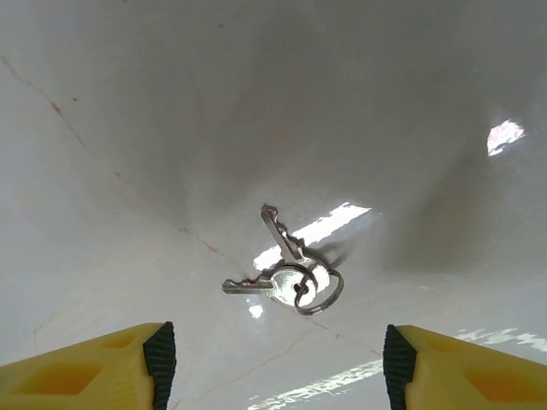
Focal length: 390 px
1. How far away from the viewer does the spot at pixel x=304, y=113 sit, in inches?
3.6in
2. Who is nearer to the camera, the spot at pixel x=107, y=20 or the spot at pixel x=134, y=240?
the spot at pixel x=107, y=20
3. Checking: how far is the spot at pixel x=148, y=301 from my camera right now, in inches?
5.3in
